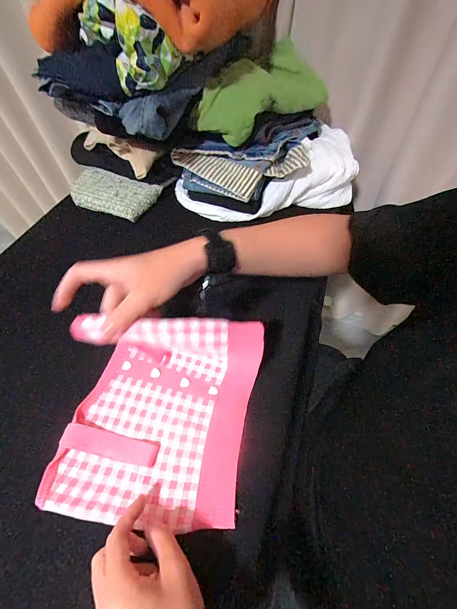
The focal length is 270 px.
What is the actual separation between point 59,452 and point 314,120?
77.4 centimetres

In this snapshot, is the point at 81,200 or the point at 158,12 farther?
the point at 81,200

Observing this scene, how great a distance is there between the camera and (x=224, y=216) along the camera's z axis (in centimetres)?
55.3

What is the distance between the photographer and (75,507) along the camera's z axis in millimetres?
286

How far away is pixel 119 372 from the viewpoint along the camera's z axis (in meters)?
0.38

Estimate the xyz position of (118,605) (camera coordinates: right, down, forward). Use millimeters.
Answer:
(-86, 235, 210)

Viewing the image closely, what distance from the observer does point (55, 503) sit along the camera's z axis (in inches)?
11.37

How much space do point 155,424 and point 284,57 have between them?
695 mm

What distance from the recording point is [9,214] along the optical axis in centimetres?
122.7

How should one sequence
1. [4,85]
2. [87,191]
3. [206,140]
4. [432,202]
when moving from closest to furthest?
[432,202]
[206,140]
[87,191]
[4,85]

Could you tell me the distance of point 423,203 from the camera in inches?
11.58

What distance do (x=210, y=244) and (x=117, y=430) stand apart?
0.849 ft

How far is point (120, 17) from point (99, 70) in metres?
0.15

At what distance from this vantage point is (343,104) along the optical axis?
2.007 feet

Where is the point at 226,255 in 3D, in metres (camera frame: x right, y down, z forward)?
(-0.002, -0.055, 0.304)

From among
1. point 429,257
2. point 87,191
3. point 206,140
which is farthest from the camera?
point 87,191

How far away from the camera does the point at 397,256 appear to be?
336 mm

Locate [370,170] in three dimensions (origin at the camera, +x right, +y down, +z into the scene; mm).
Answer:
(349, -331, 665)

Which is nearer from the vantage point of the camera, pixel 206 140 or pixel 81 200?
pixel 206 140

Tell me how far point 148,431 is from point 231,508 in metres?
0.13

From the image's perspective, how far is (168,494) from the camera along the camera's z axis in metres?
0.30

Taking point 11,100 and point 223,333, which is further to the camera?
point 11,100

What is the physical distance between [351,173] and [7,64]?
86.2 centimetres
